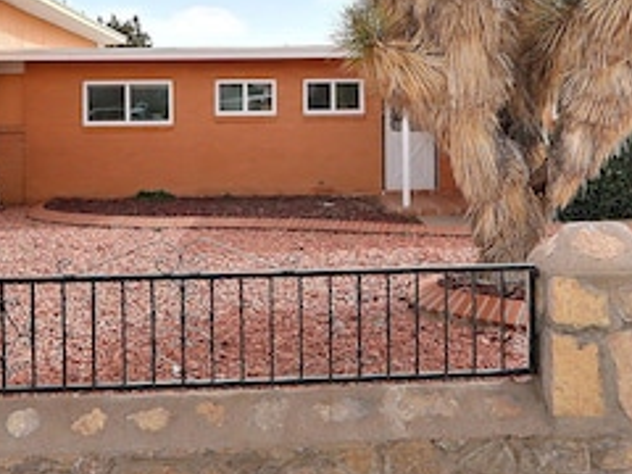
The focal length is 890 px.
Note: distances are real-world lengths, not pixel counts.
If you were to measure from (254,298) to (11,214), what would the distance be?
8129 mm

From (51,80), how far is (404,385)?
12.5 m

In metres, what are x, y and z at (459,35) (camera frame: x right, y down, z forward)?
(0.89, -1.25, 5.36)

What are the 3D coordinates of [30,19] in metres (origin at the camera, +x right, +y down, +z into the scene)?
(-5.48, -4.20, 16.86)

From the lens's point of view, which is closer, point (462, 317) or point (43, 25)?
point (462, 317)

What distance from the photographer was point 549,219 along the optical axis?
6.01m

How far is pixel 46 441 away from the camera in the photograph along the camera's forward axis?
340 centimetres

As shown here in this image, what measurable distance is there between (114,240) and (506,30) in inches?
233

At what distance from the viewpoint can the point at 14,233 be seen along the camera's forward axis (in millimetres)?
11101

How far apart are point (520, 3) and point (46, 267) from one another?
5.15 metres

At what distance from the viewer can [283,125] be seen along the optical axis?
1466 cm

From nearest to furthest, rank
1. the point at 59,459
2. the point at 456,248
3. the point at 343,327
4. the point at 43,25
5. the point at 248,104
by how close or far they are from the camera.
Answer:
the point at 59,459, the point at 343,327, the point at 456,248, the point at 248,104, the point at 43,25

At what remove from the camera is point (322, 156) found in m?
14.8

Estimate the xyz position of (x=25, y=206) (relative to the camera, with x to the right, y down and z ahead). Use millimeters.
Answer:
(-4774, -546, 14838)

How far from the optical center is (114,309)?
643 centimetres

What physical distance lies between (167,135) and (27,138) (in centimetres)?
233

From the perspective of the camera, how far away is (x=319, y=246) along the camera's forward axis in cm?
982

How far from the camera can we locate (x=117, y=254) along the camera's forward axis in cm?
929

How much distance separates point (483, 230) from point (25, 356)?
290 centimetres

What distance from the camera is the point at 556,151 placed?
5710 millimetres

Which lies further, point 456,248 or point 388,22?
point 456,248

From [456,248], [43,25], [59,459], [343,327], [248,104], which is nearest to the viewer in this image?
[59,459]

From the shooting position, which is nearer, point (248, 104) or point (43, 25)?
point (248, 104)
